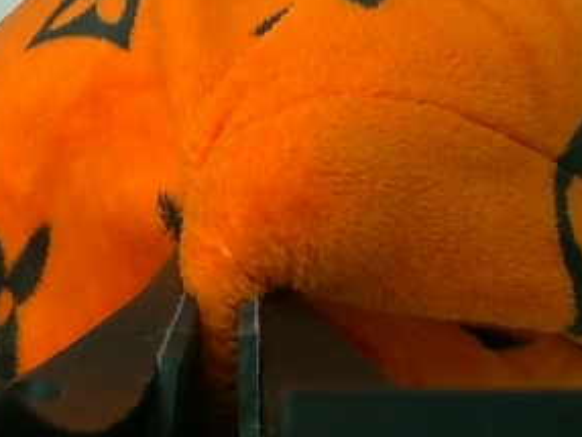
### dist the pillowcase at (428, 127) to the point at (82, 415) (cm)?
8.4

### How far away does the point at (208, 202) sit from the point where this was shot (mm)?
117

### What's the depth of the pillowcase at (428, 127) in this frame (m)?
0.133

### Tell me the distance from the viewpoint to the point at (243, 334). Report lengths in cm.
10.0

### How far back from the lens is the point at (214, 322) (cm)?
10.8

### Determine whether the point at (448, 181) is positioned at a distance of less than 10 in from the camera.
yes

